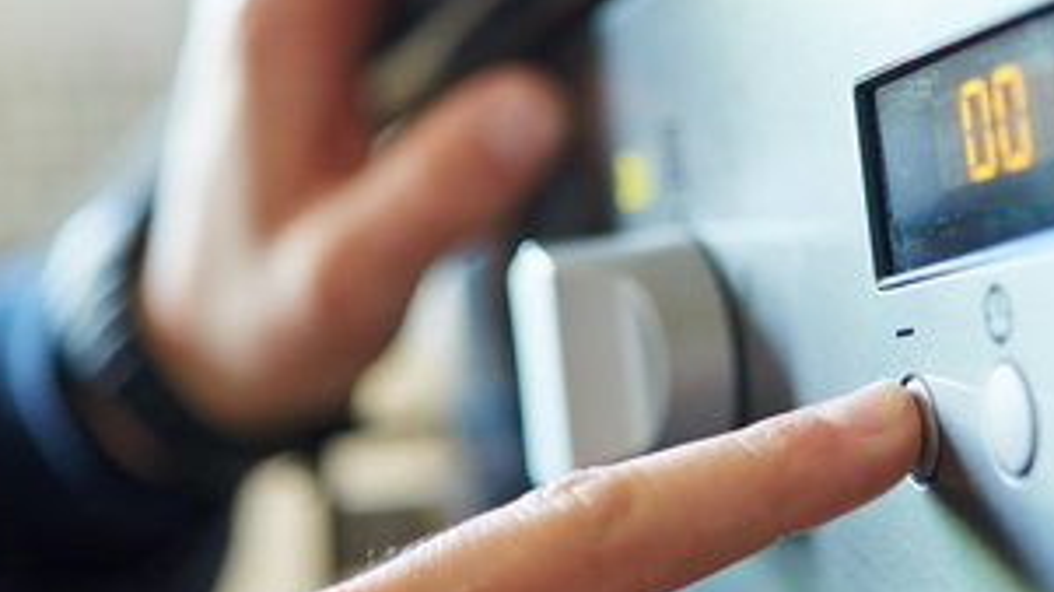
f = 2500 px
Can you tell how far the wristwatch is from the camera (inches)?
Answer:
21.8 inches
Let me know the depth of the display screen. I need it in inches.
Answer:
12.8 inches
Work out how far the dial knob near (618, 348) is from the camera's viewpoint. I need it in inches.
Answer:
14.9 inches
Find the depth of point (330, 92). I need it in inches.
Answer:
20.9 inches
